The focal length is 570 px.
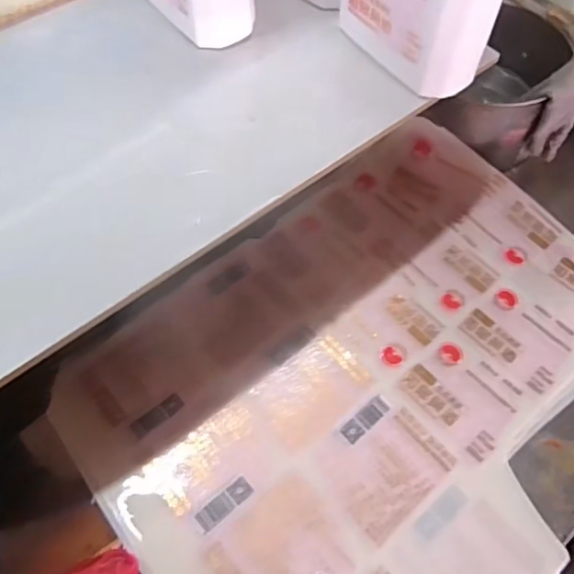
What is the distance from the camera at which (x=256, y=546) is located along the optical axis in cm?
35.9

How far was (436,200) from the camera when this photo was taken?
1.568ft

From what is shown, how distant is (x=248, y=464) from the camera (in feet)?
1.26

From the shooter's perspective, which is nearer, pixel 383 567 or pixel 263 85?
pixel 383 567

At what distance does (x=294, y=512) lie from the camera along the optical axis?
1.210ft

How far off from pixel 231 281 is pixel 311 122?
138 millimetres

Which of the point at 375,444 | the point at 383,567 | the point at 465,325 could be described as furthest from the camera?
the point at 465,325

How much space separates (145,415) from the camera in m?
0.40

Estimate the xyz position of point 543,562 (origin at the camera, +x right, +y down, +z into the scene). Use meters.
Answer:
(0.152, 0.162, 0.353)

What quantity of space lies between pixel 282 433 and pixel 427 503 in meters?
0.10

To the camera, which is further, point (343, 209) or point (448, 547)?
point (343, 209)

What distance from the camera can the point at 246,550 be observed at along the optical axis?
14.08 inches

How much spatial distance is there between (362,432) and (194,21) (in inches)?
11.89

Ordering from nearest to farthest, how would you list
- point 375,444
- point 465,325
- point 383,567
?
point 383,567
point 375,444
point 465,325

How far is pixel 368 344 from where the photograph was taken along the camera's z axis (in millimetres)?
423

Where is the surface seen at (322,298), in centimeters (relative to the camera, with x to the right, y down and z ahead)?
(2.8, 0.7, 44.2)

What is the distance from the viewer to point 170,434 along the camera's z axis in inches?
15.59

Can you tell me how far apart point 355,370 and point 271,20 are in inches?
10.49

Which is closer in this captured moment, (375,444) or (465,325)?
(375,444)

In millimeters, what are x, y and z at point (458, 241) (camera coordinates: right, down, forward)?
(139, -38, 463)

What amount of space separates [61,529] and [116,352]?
0.380 ft

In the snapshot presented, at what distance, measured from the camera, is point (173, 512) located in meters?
0.37

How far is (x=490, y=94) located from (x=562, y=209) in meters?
0.12
